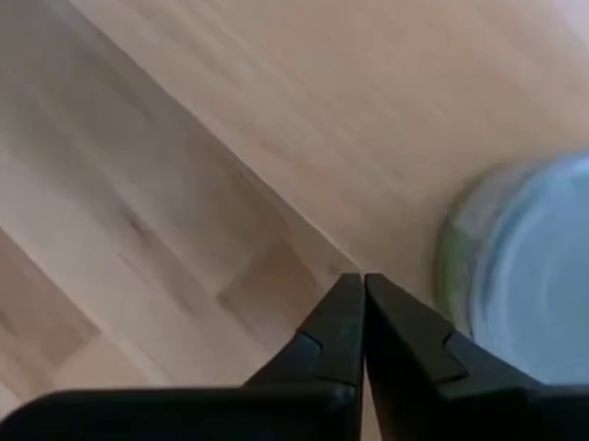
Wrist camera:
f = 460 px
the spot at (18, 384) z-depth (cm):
20
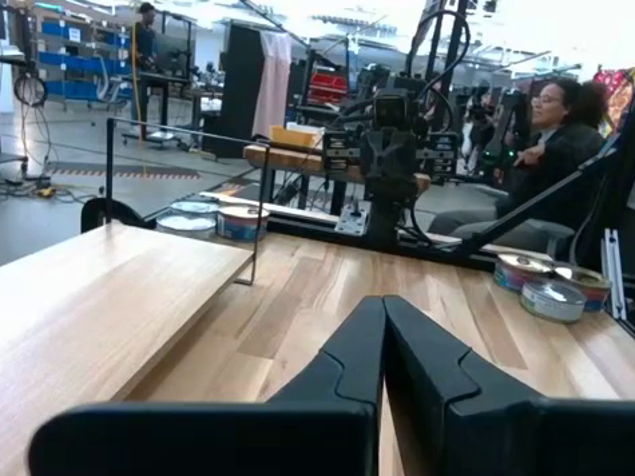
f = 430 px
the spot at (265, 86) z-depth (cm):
532
